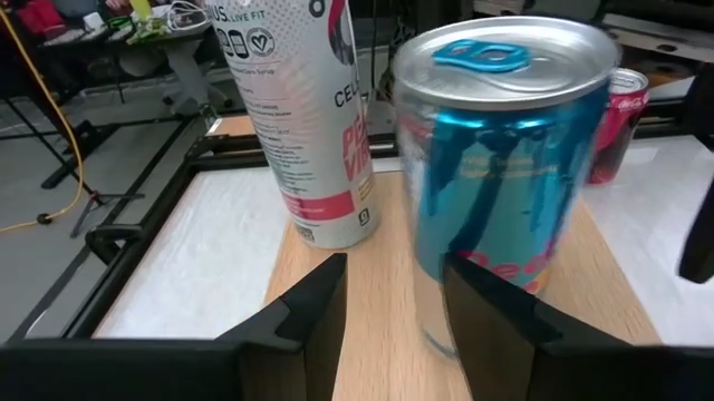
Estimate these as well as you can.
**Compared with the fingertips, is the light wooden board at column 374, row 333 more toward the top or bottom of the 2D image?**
The light wooden board at column 374, row 333 is closer to the bottom edge than the fingertips.

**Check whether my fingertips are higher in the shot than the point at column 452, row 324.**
Yes.

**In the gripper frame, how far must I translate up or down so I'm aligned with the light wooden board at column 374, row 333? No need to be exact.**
The gripper should go 7 centimeters down.

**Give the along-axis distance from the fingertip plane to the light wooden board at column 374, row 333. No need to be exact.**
5 centimeters ahead.

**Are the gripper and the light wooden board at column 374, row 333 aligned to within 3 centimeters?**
No.

